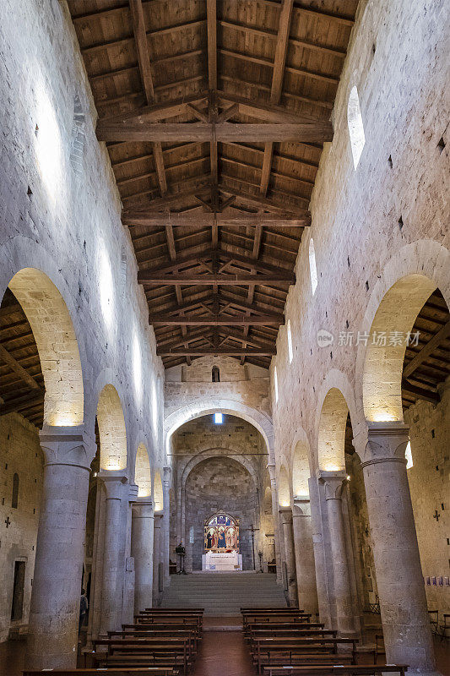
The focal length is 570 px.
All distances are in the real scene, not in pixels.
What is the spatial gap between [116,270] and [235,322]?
27.6 ft

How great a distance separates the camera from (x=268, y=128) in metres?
13.2

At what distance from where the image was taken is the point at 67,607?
9.27 m

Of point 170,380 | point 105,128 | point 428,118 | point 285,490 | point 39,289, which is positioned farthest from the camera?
point 170,380

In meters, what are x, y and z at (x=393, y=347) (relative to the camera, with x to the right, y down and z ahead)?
(2.90, 0.17, 9.80)

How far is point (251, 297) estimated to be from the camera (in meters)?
22.4

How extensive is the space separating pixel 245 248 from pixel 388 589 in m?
13.0

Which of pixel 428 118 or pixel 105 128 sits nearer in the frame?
pixel 428 118

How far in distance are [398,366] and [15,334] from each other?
367 inches

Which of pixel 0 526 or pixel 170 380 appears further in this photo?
pixel 170 380

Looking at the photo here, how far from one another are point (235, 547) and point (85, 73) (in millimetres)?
29635

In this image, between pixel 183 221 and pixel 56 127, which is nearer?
pixel 56 127

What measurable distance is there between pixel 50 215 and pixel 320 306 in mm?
7792

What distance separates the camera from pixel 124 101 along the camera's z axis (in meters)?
13.3

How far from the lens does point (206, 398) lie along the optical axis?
27.6 meters

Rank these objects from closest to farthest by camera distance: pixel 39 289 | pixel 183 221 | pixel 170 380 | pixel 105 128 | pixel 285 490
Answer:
pixel 39 289
pixel 105 128
pixel 183 221
pixel 285 490
pixel 170 380

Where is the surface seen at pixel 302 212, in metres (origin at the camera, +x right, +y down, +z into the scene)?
(2.21, -3.57, 16.14)

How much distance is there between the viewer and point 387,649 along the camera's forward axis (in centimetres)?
921

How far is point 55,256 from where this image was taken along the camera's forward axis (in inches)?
364

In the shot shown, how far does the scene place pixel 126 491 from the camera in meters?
15.4

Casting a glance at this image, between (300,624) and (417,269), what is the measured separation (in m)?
10.9

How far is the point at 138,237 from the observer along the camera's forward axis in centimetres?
1823

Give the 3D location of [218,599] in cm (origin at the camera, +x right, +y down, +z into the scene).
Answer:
(-29, 1116, 2422)
